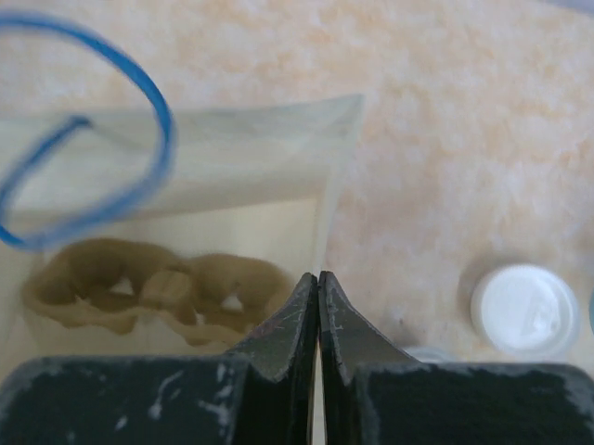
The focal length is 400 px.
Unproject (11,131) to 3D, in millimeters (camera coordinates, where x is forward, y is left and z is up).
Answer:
(442, 297, 96)

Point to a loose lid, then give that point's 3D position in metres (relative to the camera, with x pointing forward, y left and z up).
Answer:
(525, 311), at (0.374, -0.225, -0.087)

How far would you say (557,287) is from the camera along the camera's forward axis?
1.215 feet

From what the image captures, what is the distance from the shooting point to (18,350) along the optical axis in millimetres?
413

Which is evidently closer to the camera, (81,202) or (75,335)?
(75,335)

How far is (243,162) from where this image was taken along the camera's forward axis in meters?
0.43

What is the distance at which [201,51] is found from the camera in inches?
17.57

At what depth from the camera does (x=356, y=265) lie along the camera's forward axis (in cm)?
41.9

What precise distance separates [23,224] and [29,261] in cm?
3.9

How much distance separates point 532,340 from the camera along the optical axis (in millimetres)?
369

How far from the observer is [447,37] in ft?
1.45

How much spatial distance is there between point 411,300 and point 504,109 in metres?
0.24

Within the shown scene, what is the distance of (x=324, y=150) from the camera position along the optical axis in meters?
0.43

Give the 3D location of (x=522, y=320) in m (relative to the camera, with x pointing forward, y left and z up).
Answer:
(0.373, -0.220, -0.096)

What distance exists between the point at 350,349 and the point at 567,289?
386 millimetres

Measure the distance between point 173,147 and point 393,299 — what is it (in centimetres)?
28.2

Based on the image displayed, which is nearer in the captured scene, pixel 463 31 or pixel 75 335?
pixel 75 335
